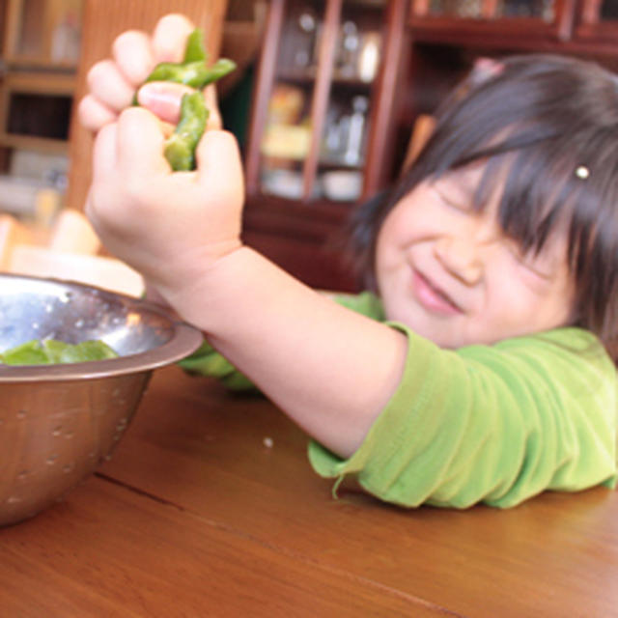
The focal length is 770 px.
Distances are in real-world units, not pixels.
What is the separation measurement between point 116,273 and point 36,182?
14.0ft

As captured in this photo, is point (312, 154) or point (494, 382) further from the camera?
point (312, 154)

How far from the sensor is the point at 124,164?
0.39m

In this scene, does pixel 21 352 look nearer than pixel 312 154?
Yes

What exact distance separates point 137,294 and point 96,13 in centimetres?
229

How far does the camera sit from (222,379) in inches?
26.7

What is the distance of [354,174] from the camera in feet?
9.22

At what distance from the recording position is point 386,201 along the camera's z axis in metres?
0.93

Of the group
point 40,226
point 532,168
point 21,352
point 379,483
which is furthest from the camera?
point 40,226

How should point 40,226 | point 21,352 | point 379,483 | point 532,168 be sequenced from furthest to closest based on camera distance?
point 40,226
point 532,168
point 379,483
point 21,352

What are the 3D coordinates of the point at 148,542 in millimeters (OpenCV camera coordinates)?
(-77, 112, 369)

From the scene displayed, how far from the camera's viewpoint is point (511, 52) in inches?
101

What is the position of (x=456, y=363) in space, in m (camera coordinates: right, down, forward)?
(0.10, 0.04, 0.50)

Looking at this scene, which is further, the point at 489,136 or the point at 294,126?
the point at 294,126

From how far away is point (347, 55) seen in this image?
2861 millimetres

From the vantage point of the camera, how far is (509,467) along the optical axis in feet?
1.67

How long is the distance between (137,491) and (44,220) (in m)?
2.41

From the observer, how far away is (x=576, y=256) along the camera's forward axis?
683 mm

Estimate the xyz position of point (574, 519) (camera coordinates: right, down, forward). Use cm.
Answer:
(18, 14, 52)

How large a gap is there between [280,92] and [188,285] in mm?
2663

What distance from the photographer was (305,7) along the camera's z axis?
2877mm

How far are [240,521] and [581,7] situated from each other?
2.34 m

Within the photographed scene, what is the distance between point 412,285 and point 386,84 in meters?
2.08
